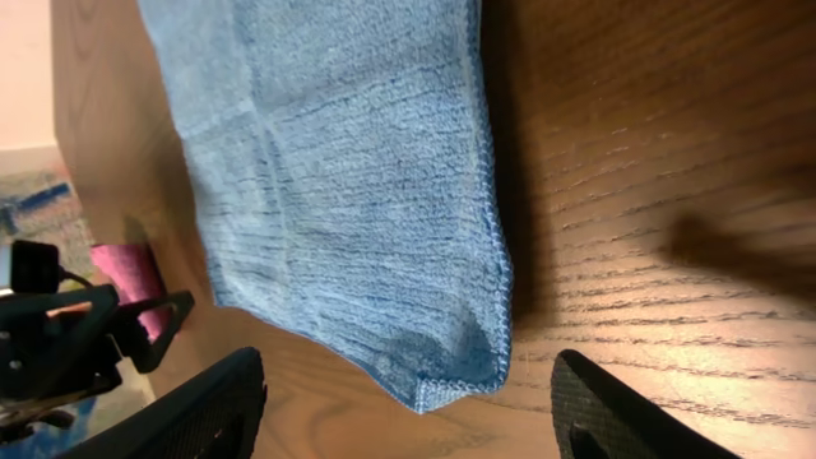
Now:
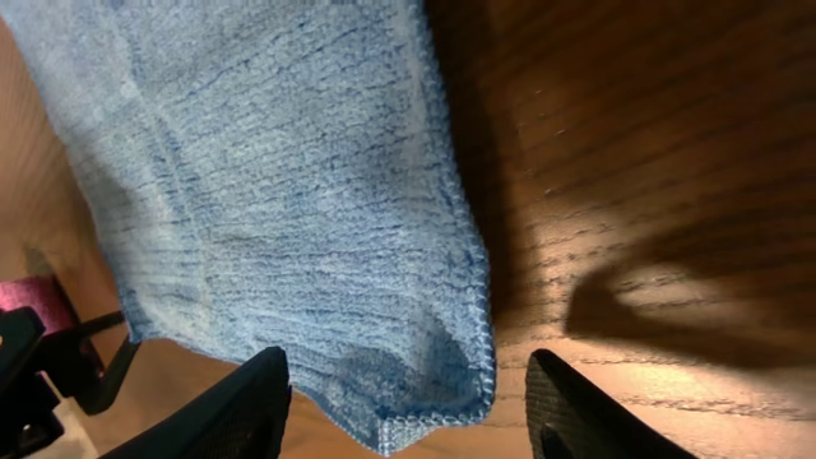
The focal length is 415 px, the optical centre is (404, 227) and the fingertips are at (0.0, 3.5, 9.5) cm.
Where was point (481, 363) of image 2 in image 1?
[500, 348]
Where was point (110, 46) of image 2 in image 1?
[236, 70]
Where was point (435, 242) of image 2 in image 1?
[476, 254]
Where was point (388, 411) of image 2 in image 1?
[425, 374]
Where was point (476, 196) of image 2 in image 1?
[508, 225]
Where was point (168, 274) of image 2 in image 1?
[253, 255]
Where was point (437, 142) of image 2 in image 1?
[484, 182]
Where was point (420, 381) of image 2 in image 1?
[452, 361]
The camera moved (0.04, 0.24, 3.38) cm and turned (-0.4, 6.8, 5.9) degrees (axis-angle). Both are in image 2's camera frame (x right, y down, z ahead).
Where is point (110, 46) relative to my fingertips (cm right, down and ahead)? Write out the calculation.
Match in image 1: (236, 70)
Lens distortion: small
Without the rotation = (236, 70) rotated by (0.4, -6.8, -5.9) degrees = (158, 79)
Parallax in x = 158 - 110 = 48 px
Pixels from centre = 158 - 404 = -246 px
Depth = (focal length * move right - pixels from centre * move ahead) / parallax = (415 * 0.04 - (-246) * 3.38) / 48 = (16.6 - (-831.48)) / 48 = 848.08 / 48 = 17.7 cm
Right of the camera ≈ -12.7 cm
Down from the camera ≈ -7.8 cm
Offset = (right, down, depth) - fingertips = (-12.7, -7.8, 17.7) - (0.0, 3.5, 9.5) = (-12.7, -11.3, 8.2) cm
If I closed now, would that point be between the fingertips? no
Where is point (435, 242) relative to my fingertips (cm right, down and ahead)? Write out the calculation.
Match in image 1: (476, 254)
Lens distortion: small
Without the rotation = (476, 254) rotated by (0.4, -6.8, -5.9) degrees = (428, 246)
Parallax in x = 428 - 435 = -7 px, too small to triangulate
Depth by eye ≈ 10.7 cm
Right of the camera = (x - centre x) * depth / focal length = (435 - 404) * 10.7 / 415 = 0.8 cm
Down from the camera = (y - centre y) * depth / focal length = (242 - 227) * 10.7 / 415 = 0.4 cm
Offset = (right, down, depth) - fingertips = (0.8, 0.4, 10.7) - (0.0, 3.5, 9.5) = (0.8, -3.1, 1.2) cm
If I closed now, would that point be between the fingertips? no
